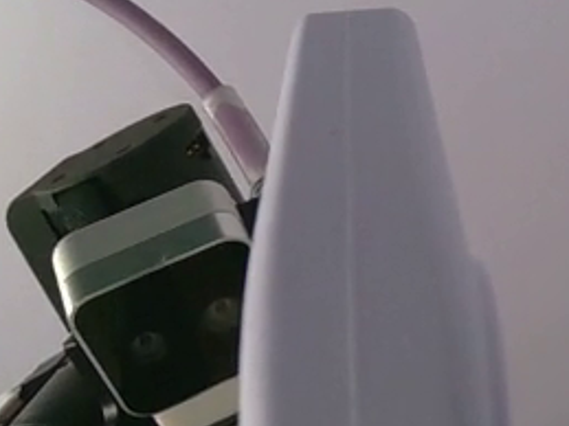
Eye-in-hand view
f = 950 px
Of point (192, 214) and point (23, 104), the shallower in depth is point (192, 214).
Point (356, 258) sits 2.5 inches from the camera.
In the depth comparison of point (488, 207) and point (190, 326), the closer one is point (190, 326).
